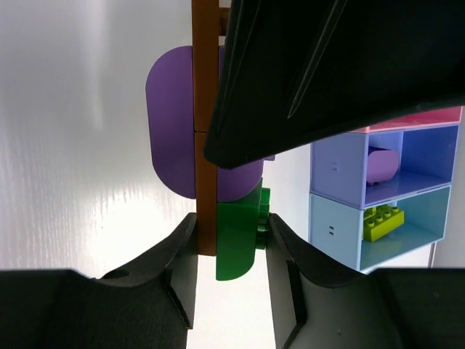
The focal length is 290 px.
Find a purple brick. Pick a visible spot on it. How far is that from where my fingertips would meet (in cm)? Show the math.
Where the fingertips would meet: pixel (232, 219), depth ≈ 14.9 cm
Purple brick: pixel (381, 166), depth ≈ 33.9 cm
Ahead = object depth - fingertip depth = 33.9 - 14.9 = 19.0 cm
Right of the fingertips ≈ 17.4 cm
Down from the fingertips ≈ -3.6 cm
Distance = sqrt(ahead^2 + right^2 + down^2) = sqrt(19.0^2 + 17.4^2 + (-3.6)^2) = 26.0 cm
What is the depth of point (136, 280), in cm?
6.6
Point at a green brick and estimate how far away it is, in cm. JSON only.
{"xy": [236, 241], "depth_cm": 13.4}
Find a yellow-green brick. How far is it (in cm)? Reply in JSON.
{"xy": [379, 222], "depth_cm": 36.5}
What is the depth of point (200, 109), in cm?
10.8
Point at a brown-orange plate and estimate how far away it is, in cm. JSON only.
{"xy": [206, 195], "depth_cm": 12.5}
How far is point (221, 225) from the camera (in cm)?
13.1
